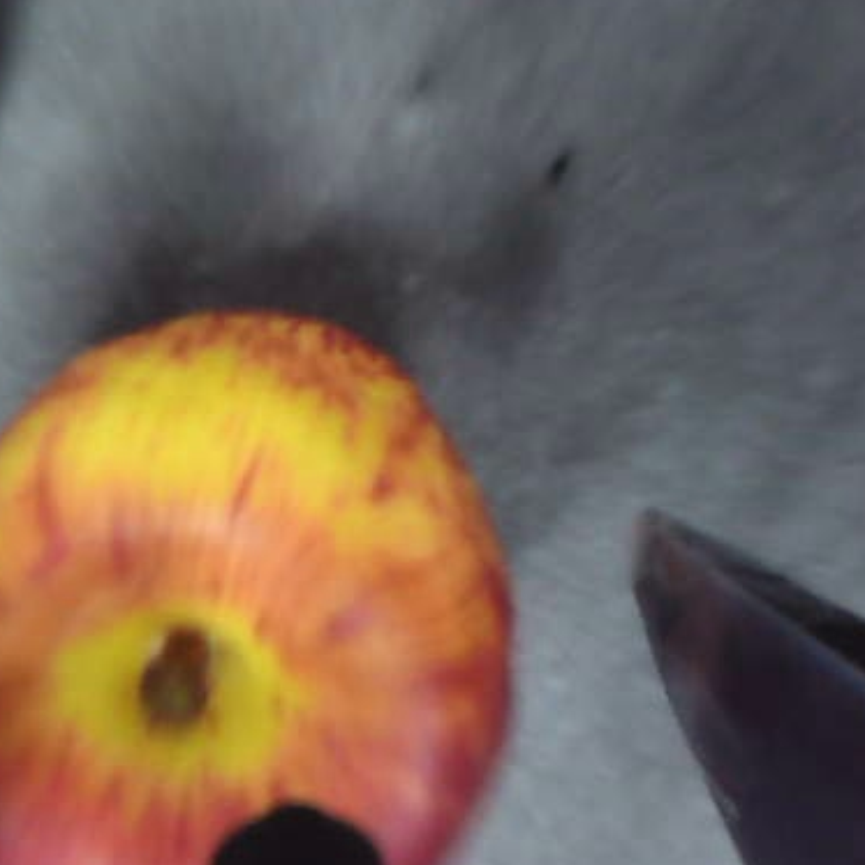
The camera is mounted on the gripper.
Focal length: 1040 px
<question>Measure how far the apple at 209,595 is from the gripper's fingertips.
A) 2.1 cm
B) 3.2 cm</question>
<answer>B)</answer>
